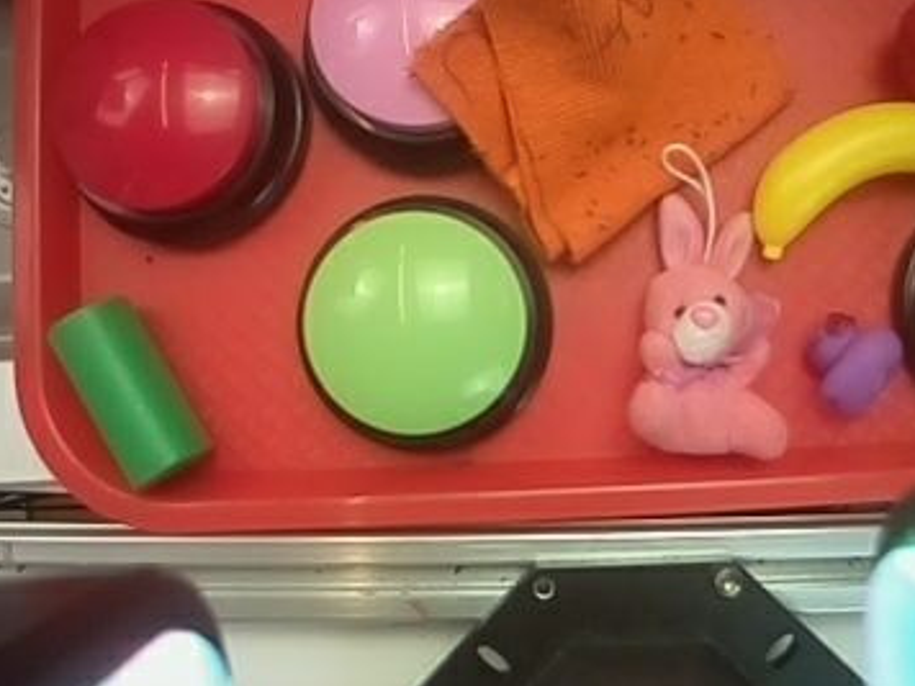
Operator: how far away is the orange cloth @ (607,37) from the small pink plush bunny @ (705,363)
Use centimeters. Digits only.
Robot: 10.7
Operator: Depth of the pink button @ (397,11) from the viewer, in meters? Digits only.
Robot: 0.271
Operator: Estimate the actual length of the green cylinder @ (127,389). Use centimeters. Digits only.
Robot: 6.3
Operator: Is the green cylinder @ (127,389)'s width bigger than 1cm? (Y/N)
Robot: Y
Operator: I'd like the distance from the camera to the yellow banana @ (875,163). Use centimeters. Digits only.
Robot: 28.5
